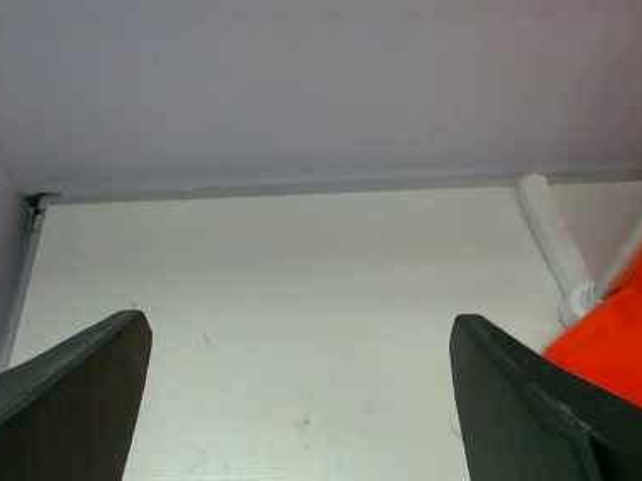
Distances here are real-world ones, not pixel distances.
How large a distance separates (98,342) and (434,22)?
0.596m

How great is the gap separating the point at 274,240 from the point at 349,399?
209 millimetres

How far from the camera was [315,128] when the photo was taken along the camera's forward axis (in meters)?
0.742

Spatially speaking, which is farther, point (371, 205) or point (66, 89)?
point (371, 205)

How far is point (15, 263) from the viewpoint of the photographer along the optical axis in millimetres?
742

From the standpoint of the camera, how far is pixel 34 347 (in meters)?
0.650

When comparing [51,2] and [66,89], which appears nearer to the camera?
[51,2]

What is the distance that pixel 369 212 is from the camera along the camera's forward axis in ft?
2.510

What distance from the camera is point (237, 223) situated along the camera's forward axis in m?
0.753

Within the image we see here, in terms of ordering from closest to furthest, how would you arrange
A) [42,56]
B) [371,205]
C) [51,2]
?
[51,2] → [42,56] → [371,205]

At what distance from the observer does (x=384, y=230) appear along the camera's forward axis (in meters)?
0.748

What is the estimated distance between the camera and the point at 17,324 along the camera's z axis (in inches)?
26.29

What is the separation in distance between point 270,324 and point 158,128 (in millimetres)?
252

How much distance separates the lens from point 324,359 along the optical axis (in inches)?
25.29

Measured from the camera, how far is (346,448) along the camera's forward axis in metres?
0.586

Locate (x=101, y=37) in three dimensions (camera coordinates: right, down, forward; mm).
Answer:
(-213, -197, 636)

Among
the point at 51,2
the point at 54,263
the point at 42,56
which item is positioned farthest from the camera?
the point at 54,263

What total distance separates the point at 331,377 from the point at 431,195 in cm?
26.8

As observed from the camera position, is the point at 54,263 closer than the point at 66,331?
No

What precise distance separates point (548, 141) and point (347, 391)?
391mm

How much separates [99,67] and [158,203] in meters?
0.175

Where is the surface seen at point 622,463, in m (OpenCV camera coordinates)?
(0.030, 0.022, 0.065)

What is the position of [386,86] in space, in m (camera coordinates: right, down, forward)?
(0.070, -0.164, 0.702)
